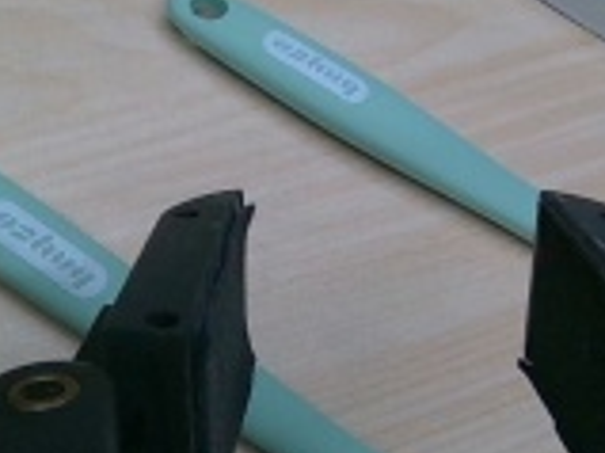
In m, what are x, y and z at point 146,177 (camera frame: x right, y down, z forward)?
(-0.030, -0.009, 0.161)

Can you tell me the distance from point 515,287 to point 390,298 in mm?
29

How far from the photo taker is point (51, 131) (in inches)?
6.33

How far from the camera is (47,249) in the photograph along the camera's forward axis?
5.61 inches

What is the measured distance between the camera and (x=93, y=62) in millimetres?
171

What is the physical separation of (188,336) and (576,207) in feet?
0.176

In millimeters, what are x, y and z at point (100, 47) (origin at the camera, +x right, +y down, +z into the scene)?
(-41, -36, 173)

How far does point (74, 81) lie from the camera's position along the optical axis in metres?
0.168

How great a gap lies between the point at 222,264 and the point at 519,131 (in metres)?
0.117

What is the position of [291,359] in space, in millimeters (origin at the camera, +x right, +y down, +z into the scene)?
(-2, 24, 151)

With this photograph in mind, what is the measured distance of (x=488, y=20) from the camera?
0.680 feet

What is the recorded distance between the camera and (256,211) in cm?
16.4

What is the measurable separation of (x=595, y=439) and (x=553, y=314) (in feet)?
0.059

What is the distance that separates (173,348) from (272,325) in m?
0.076

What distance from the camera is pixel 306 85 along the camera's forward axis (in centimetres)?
17.3

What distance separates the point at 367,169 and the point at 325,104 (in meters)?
0.016

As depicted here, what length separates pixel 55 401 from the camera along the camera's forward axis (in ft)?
0.243

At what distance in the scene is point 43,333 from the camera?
5.58 inches
